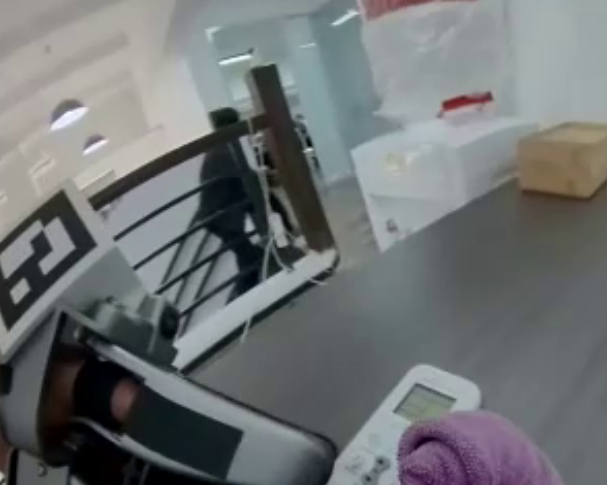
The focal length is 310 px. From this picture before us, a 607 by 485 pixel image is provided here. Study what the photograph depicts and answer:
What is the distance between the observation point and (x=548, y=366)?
0.477 feet

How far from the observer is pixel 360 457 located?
0.142 meters

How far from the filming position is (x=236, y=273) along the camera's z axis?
2.307 metres

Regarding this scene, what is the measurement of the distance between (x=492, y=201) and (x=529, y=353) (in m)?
0.324

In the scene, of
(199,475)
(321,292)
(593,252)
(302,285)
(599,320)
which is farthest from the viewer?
(302,285)

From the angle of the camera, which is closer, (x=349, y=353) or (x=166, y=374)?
(x=166, y=374)

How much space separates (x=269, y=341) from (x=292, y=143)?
1.830 m

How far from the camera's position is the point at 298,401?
8.74 inches

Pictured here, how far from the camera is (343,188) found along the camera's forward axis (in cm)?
422.4

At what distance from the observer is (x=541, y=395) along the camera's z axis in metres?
0.130

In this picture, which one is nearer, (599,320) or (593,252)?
(599,320)

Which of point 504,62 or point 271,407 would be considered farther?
point 504,62

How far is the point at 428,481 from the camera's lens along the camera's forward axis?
74 millimetres

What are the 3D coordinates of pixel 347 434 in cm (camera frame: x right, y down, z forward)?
(2.0, 11.9, 17.6)

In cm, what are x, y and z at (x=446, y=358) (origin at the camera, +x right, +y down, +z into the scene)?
(9.7, 8.0, 19.4)

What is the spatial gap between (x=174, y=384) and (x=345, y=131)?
4.427 meters

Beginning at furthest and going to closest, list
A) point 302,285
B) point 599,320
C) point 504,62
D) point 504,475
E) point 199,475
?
1. point 302,285
2. point 504,62
3. point 599,320
4. point 199,475
5. point 504,475

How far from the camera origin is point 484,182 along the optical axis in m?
0.478

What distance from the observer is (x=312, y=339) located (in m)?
0.285

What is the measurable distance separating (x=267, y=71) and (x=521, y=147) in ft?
5.717

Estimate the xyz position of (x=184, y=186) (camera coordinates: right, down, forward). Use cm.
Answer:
(-75.0, -35.9, 217.5)

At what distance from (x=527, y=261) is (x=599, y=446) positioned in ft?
0.682

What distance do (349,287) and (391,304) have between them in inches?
2.58
